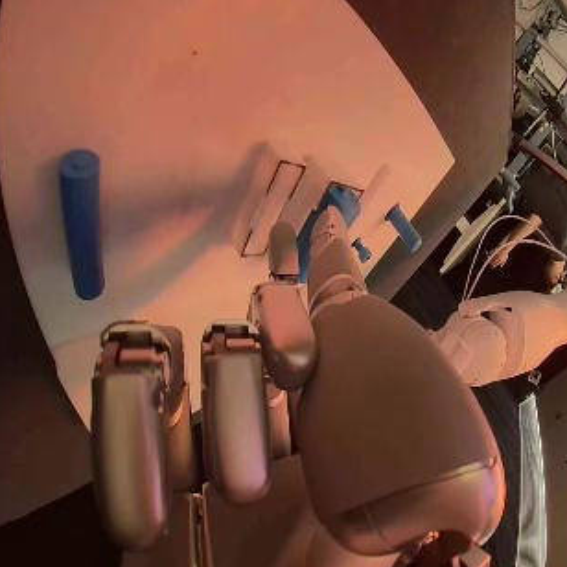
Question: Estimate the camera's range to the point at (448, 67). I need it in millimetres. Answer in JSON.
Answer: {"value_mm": 140}

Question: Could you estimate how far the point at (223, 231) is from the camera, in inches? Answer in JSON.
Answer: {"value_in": 6}

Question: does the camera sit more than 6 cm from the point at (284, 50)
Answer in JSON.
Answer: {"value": true}

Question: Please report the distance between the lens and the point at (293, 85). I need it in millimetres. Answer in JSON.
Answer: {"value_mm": 103}

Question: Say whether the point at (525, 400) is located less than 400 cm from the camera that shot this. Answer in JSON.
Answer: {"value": true}

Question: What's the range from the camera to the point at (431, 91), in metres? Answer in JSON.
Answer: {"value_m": 0.15}

